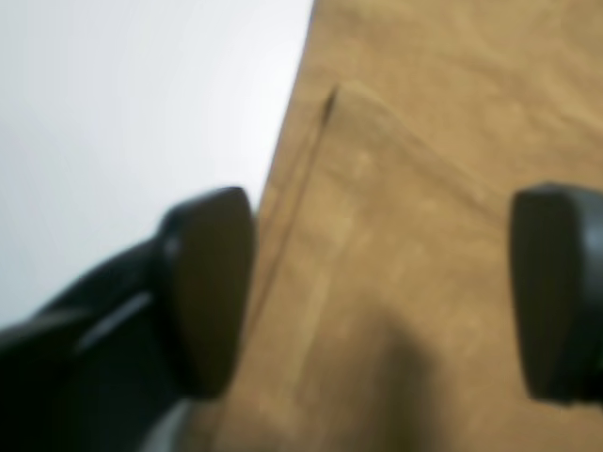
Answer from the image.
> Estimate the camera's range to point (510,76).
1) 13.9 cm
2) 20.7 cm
2
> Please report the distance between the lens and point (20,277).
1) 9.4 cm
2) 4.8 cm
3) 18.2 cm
3
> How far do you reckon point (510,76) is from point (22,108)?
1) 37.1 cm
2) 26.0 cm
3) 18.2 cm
3
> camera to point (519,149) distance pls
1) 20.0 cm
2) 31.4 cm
1
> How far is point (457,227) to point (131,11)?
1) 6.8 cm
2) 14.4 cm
2
